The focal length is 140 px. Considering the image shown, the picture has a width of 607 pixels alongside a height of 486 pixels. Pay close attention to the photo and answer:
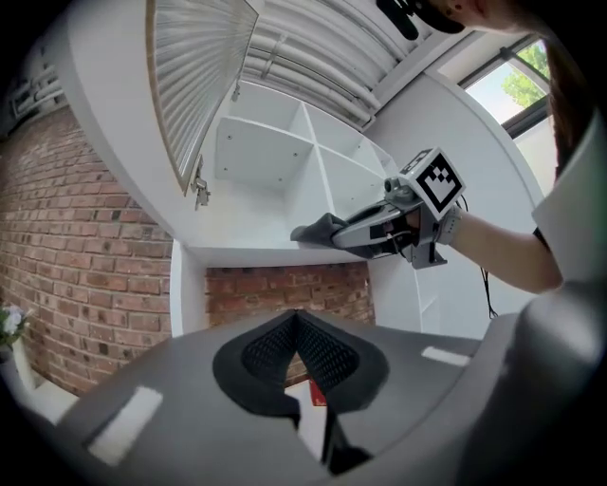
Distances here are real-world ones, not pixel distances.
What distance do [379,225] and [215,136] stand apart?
40.8cm

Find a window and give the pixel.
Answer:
(518,89)

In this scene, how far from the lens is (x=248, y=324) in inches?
3.16

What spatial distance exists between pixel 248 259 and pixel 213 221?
21.6cm

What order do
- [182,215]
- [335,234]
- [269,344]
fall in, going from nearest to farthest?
[269,344] < [182,215] < [335,234]

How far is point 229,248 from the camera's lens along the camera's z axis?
0.198 m

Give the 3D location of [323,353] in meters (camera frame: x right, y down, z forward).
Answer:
(0.014, 0.069, 0.073)

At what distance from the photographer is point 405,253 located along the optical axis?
18.6 cm

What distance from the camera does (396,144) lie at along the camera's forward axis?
1.052 meters

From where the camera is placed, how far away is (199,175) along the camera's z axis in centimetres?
18.4

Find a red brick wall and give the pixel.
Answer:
[66,284]

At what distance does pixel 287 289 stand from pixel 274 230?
23.4 centimetres

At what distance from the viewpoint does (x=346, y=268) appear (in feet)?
2.342

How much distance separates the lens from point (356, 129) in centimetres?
123.0

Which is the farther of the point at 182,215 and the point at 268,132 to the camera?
the point at 268,132

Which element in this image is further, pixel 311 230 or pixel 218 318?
pixel 218 318

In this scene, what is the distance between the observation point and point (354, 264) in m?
0.750

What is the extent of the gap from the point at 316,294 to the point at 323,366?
1.774 feet

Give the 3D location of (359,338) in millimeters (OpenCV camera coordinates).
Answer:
(31, 52, 64)
